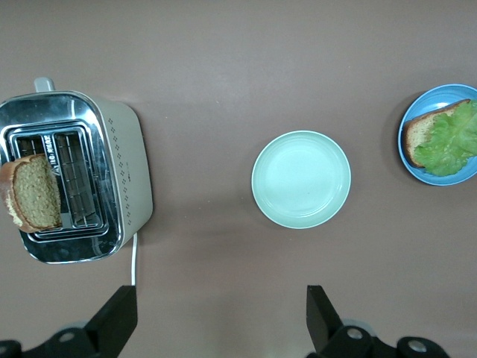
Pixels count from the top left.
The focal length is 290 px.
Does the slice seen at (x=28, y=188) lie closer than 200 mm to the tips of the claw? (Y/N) N
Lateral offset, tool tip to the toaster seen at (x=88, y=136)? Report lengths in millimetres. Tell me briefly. Around 202 mm left.
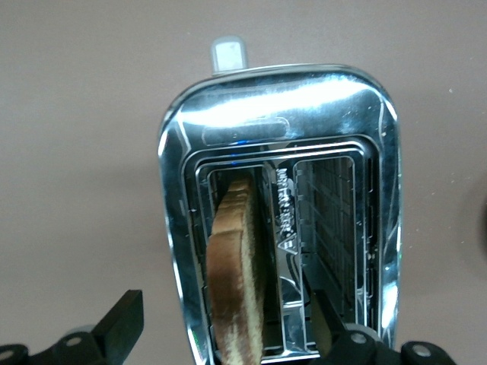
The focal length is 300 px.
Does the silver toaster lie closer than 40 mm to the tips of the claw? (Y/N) N
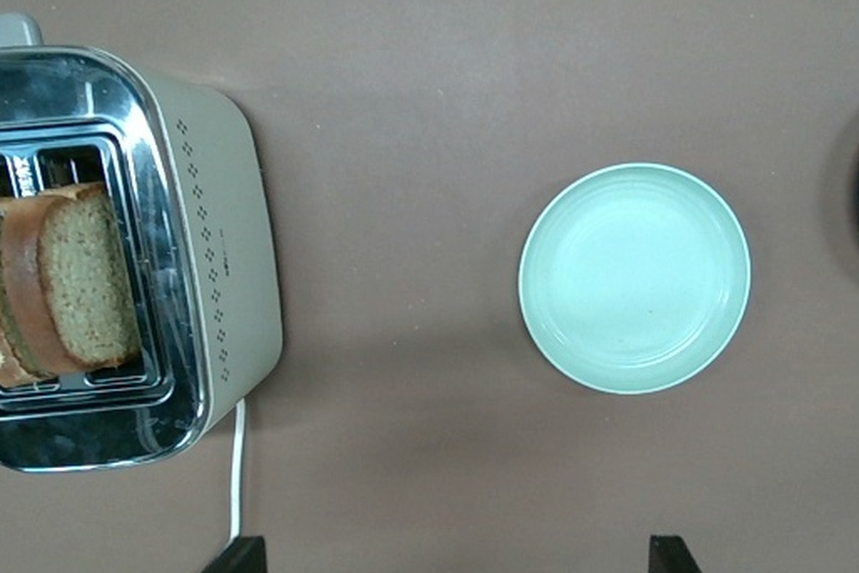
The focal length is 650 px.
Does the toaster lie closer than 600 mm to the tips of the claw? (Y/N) Y
